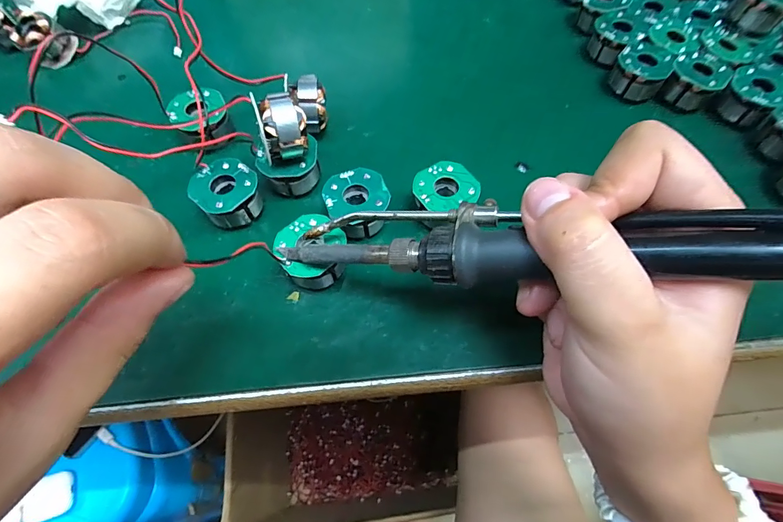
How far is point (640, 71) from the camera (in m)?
0.233
